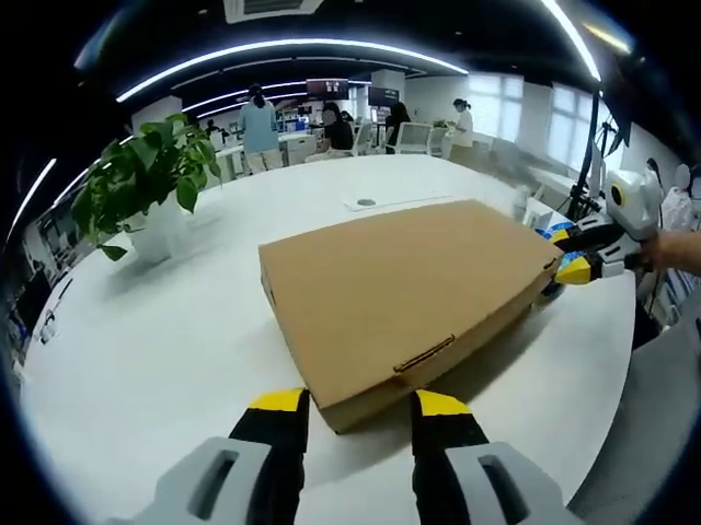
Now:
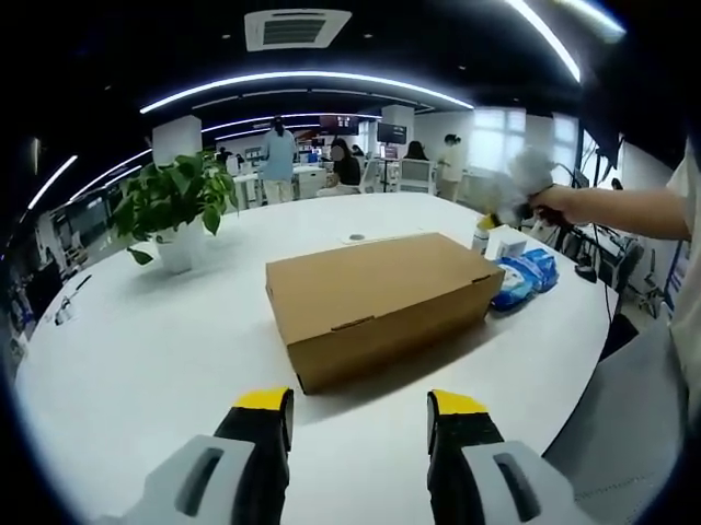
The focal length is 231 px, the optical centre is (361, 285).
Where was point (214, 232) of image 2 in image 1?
[191, 209]
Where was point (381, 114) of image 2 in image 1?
[371, 79]
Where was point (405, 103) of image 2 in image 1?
[395, 68]
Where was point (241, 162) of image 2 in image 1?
[226, 136]
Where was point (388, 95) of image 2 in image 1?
[377, 60]
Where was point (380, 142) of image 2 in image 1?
[371, 106]
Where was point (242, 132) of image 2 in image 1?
[225, 107]
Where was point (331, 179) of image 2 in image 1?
[320, 145]
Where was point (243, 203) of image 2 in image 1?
[229, 177]
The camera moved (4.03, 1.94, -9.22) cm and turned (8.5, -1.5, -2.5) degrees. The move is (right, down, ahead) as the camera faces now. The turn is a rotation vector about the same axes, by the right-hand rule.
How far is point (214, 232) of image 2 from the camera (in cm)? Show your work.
Same point in image 1: (191, 209)
Lens distortion: too large to triangulate
Depth ≈ 42.2 cm
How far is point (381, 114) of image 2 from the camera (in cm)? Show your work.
Same point in image 1: (371, 79)
Lens distortion: too large to triangulate
Depth ≈ 507.6 cm
